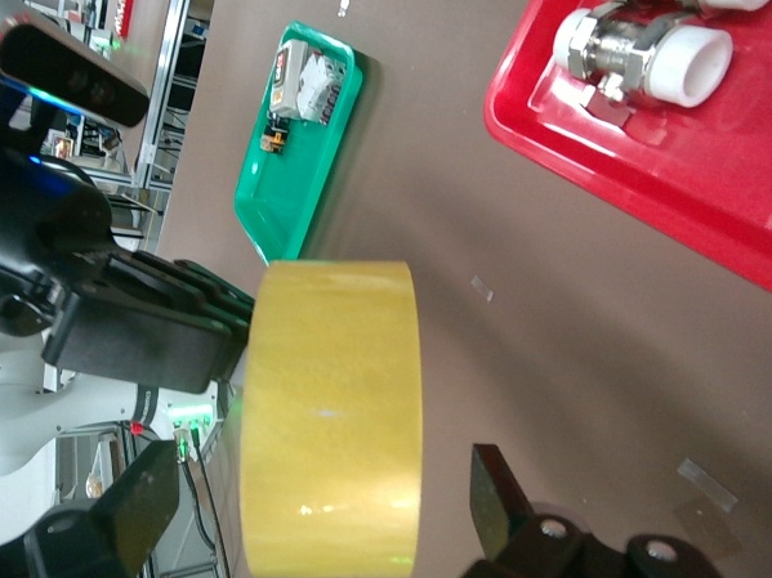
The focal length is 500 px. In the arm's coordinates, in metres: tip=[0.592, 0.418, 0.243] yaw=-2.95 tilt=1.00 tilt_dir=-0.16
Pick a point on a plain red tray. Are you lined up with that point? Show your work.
Plain red tray: pixel (687, 169)
Spot straight below the gripper: (676, 405)
Error right in the picture ≈ 0.025 m
Error up in the picture ≈ 0.145 m
Picture right, in the arm's axes = (cos(yaw), sin(yaw)) = (cos(-2.95), sin(-2.95)) = (-0.982, -0.190)
Picture up, in the arm's axes = (-sin(yaw), cos(yaw)) = (0.190, -0.982)
Move = error right × picture right + error up × picture up = 0.025 × (-0.982, -0.190) + 0.145 × (0.190, -0.982) = (0.003, -0.147) m
Goal = tip + move = (0.592, 0.418) + (0.003, -0.147) = (0.595, 0.271) m
Distance to move = √(0.003² + (-0.147)²) = 0.147 m
Lined up (within 0.02 m)? 0.147 ≥ 0.02, so no
